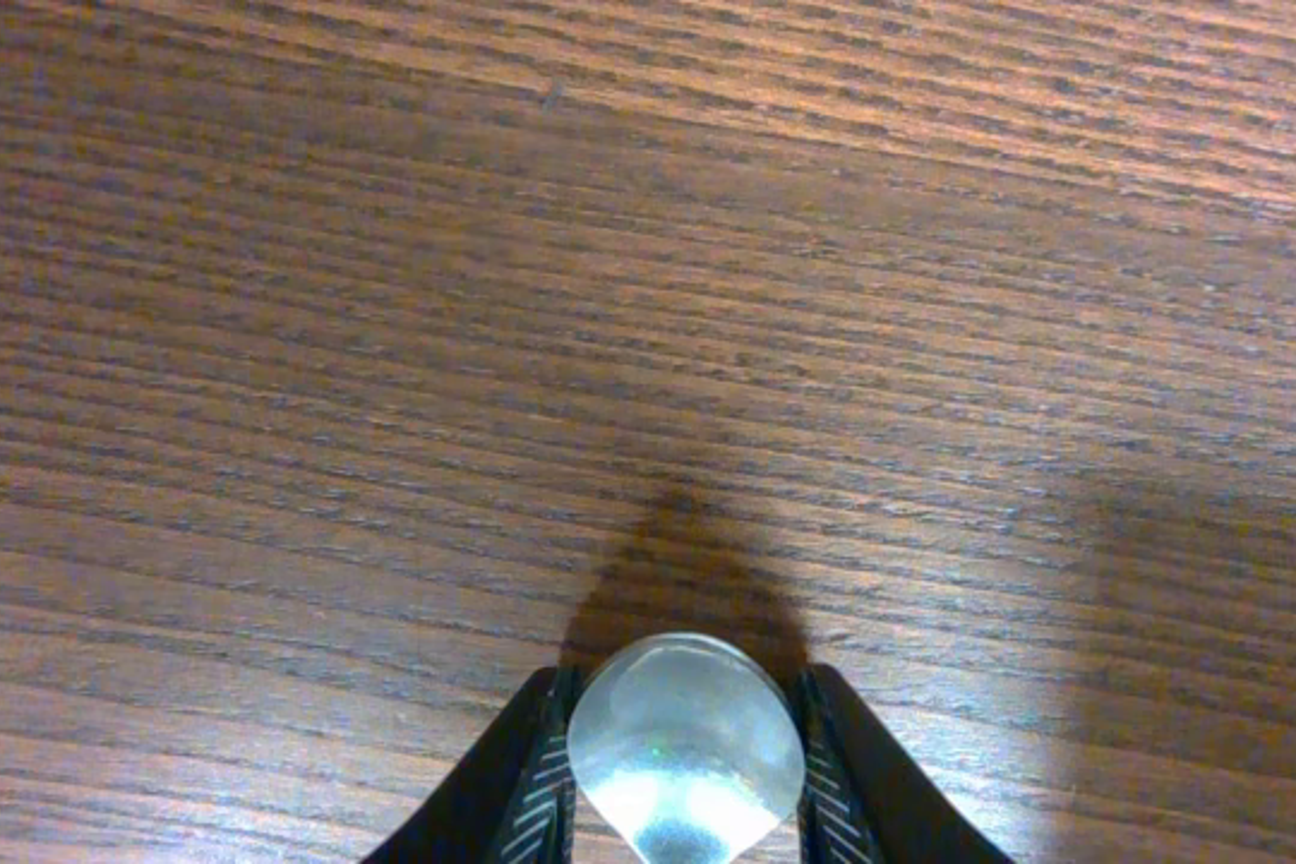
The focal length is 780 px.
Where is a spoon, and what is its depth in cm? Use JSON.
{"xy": [682, 733], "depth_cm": 8.6}
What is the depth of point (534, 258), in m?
0.092
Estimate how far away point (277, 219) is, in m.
0.092
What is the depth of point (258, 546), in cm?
9.7
